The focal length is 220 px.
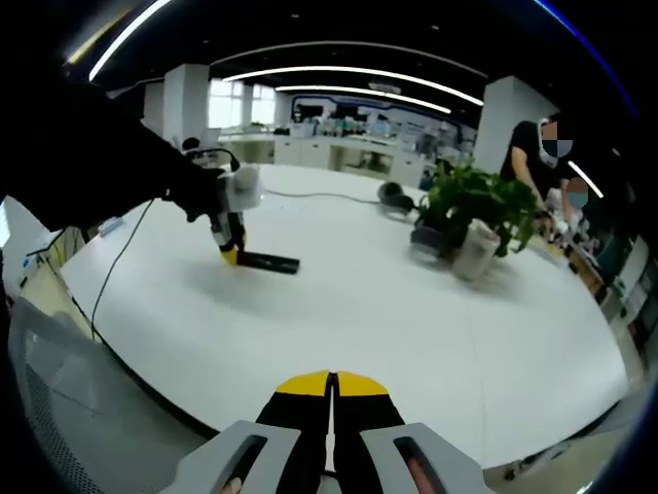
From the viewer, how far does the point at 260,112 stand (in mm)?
4689

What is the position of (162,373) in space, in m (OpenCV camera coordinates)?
(-0.235, 0.152, 0.211)

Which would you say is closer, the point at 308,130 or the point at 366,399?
the point at 366,399

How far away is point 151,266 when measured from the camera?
37.6 cm

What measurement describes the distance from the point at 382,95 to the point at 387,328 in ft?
20.281

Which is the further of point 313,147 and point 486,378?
point 313,147

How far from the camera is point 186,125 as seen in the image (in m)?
2.729

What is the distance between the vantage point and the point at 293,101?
4894 millimetres

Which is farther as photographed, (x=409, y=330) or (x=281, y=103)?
(x=281, y=103)

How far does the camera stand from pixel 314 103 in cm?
484.0

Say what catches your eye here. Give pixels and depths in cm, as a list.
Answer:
- remote control [265,263]: 41.2 cm

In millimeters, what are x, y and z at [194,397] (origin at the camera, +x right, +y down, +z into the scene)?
(-172, 168, 199)

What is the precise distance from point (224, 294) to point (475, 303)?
0.507 meters

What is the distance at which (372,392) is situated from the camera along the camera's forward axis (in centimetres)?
7.9

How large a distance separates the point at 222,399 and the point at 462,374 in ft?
1.126

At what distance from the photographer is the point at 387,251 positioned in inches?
20.21

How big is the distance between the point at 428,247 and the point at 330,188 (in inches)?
20.22

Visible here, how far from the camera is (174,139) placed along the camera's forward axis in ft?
9.128
